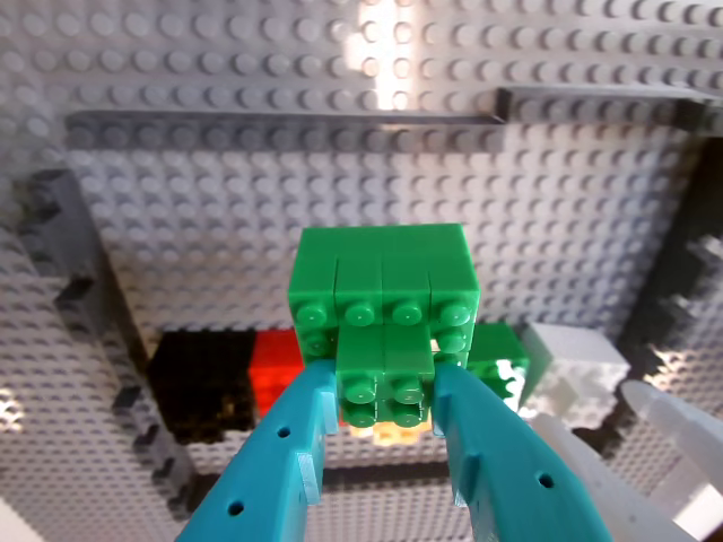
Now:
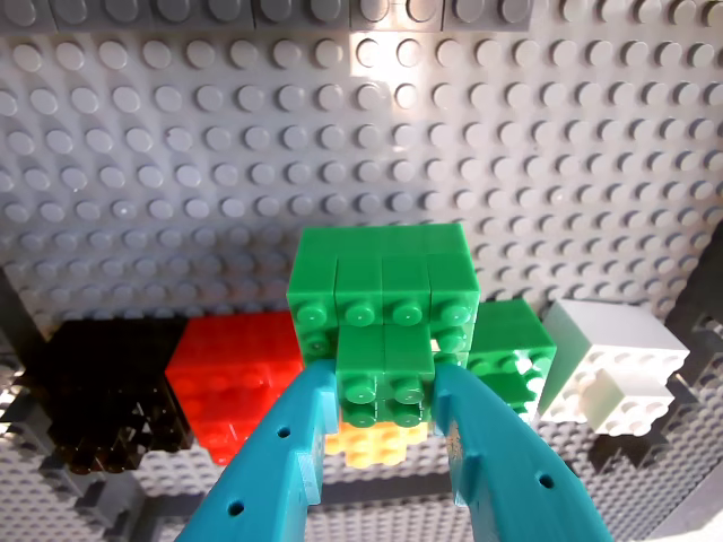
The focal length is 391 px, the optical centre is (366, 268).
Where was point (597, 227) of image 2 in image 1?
[560, 271]
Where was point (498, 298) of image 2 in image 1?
[486, 321]
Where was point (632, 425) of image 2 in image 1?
[587, 420]
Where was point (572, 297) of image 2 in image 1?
[542, 321]
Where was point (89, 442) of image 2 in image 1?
[192, 420]
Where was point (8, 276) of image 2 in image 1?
[126, 297]
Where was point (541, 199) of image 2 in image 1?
[518, 251]
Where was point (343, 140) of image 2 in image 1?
[380, 212]
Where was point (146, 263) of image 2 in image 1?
[232, 292]
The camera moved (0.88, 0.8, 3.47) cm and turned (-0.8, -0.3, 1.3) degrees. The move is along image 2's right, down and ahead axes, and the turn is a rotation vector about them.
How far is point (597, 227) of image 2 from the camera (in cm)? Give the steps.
Match in image 1: (560, 271)
Lens distortion: small
With the camera's turn undone = (560, 271) rotated by (0.8, 0.3, -1.3) degrees = (563, 261)
Parallax in x = 563 - 597 = -34 px
Pixels from centre = 563 - 366 = 197 px
Depth = (focal length * move right - pixels from centre * move ahead) / parallax = (391 * 0.88 - 197 * 3.47) / (-34) = (344.08 - 683.59) / (-34) = -339.51 / (-34) = 10.0 cm
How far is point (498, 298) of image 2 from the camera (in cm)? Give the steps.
Match in image 1: (486, 321)
Lens distortion: small
With the camera's turn undone = (486, 321) rotated by (0.8, 0.3, -1.3) degrees = (489, 313)
Parallax in y = 313 - 298 = 15 px
Pixels from centre = 313 - 268 = 45 px
Depth = (focal length * move down - pixels from centre * move ahead) / parallax = (391 * 0.8 - 45 * 3.47) / 15 = (312.8 - 156.15) / 15 = 156.65 / 15 = 10.4 cm
